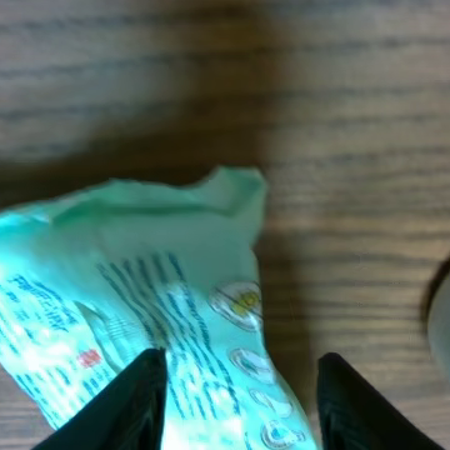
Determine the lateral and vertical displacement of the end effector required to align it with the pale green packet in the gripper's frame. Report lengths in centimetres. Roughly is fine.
left by 3 cm; up by 2 cm

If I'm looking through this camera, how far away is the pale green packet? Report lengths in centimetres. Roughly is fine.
9 cm

